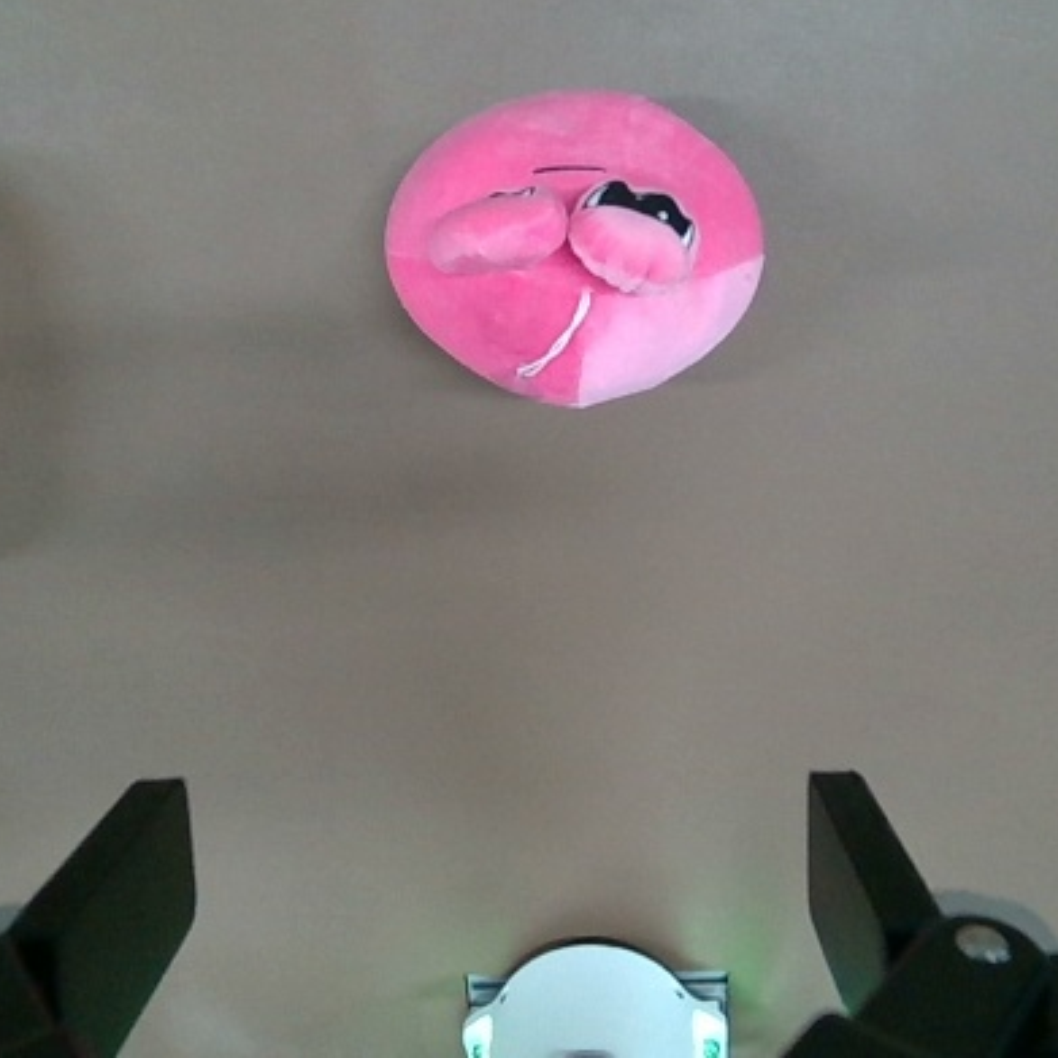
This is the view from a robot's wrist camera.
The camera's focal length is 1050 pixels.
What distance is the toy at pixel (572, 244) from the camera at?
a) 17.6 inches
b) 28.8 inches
a
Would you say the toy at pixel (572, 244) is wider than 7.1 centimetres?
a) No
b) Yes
b
